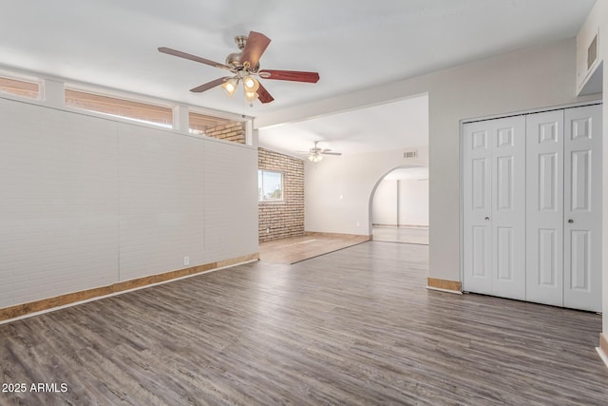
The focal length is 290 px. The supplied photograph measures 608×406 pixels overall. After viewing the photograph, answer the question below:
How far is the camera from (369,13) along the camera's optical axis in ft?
8.20

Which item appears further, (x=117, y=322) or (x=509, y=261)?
(x=509, y=261)

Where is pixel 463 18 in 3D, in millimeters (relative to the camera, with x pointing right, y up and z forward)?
(1421, 1646, 2584)

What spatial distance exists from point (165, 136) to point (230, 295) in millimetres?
2545

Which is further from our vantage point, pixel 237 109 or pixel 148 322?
pixel 237 109

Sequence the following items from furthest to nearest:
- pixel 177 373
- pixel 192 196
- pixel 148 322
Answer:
pixel 192 196 > pixel 148 322 > pixel 177 373

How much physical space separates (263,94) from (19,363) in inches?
125

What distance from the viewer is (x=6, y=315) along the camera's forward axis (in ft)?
9.67

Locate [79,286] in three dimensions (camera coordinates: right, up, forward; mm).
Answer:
(-2699, -1004, 3477)

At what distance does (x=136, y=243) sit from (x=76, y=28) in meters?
2.59

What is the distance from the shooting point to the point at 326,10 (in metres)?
2.45

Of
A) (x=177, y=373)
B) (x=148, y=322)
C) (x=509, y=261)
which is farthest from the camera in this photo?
(x=509, y=261)

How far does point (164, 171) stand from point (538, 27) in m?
4.75

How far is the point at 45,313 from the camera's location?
3.14 meters

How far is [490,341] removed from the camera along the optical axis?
7.97ft

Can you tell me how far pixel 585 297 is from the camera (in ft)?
9.84

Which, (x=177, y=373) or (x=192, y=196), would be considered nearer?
(x=177, y=373)

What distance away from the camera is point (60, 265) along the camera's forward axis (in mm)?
3340

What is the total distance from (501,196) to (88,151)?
5.02 metres

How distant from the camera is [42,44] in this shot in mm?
2801

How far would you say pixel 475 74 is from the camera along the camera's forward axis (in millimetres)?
3498

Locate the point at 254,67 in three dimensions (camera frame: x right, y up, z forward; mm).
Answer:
(-472, 1286, 2738)

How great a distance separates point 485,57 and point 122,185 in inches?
189
